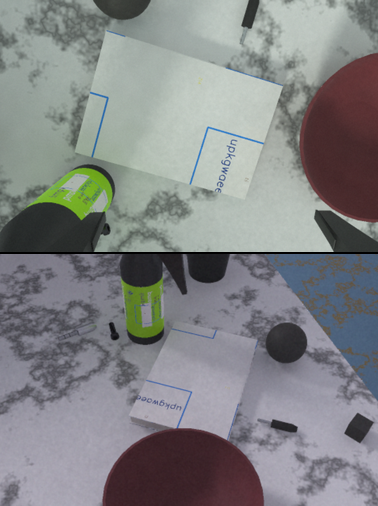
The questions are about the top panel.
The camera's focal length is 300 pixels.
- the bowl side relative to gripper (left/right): Right.
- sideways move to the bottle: Left by 0.100 m.
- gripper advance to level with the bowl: 0.193 m.
